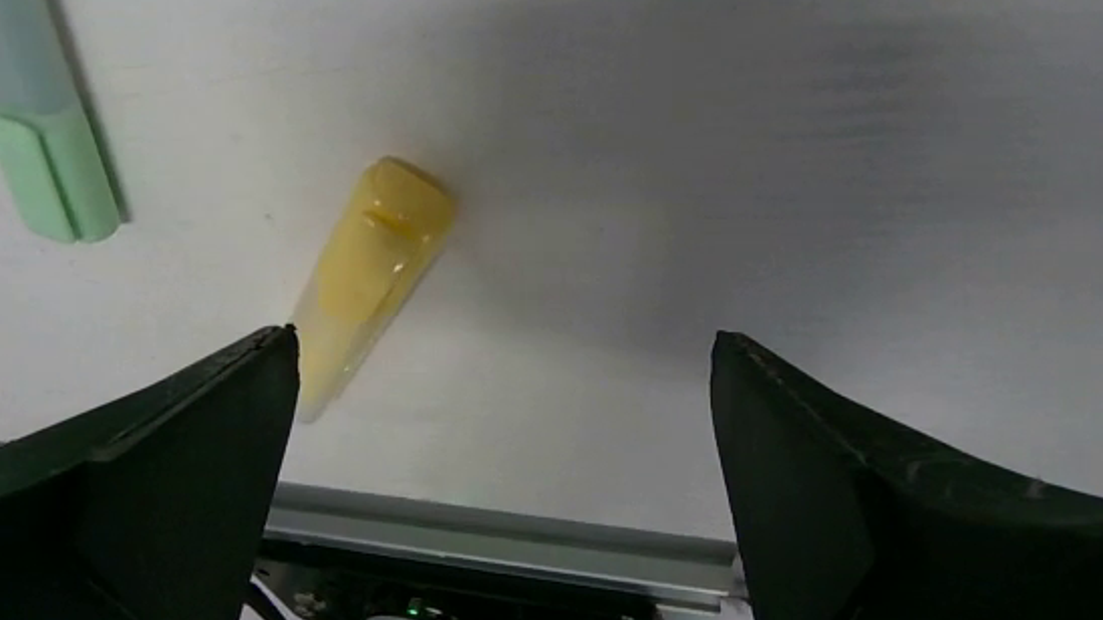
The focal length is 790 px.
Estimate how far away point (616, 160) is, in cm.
16.2
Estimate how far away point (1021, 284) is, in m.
0.15
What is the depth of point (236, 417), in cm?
11.9
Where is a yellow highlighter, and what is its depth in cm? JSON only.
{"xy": [367, 282], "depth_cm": 18.7}
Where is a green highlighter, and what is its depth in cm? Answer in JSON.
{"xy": [11, 33], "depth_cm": 17.0}
